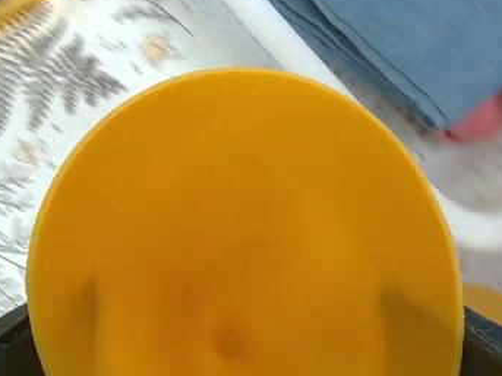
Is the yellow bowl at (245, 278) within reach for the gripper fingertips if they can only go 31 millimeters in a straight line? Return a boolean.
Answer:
true
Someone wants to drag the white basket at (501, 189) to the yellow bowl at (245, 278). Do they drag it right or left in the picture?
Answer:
left
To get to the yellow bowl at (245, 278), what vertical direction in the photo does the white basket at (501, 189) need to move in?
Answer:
down
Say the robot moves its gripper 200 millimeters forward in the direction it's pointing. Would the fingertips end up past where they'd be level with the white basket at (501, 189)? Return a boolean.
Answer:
true
